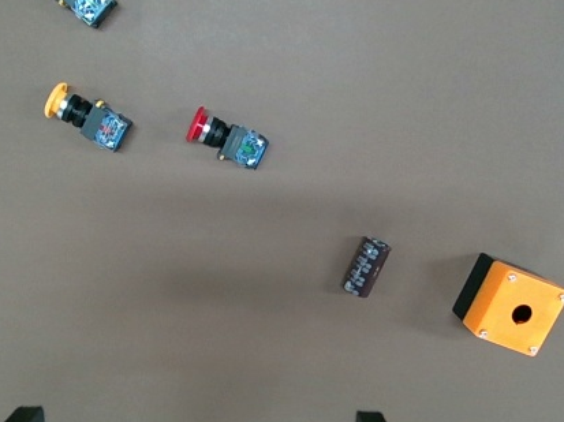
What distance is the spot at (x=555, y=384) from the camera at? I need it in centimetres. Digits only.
64.6
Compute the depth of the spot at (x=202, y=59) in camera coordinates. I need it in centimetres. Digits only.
53.4
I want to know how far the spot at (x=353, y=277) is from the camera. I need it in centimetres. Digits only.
57.4
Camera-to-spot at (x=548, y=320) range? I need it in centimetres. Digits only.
55.7
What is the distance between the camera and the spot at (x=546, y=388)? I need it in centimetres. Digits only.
64.6
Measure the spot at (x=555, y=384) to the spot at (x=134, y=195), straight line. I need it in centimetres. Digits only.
54.0
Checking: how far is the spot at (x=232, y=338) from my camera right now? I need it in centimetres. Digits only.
60.1
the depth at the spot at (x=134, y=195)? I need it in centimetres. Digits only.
55.7
